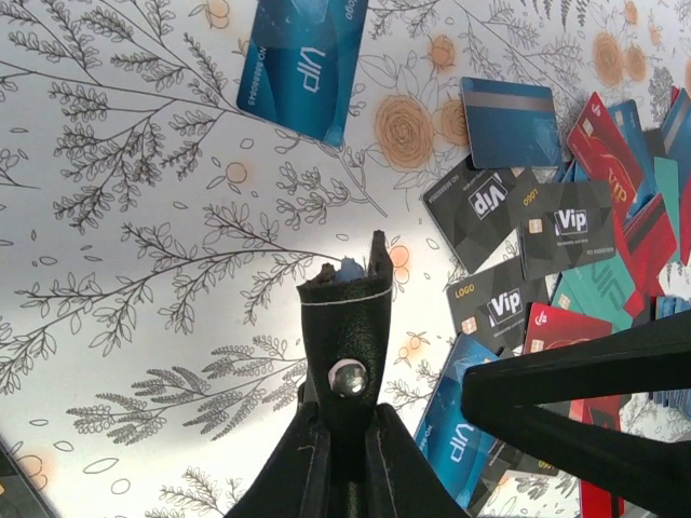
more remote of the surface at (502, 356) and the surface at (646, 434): The surface at (646, 434)
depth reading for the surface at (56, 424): 16.1 cm
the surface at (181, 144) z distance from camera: 18.5 cm
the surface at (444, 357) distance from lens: 25.9 cm
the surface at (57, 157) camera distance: 16.2 cm
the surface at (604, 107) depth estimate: 33.4 cm
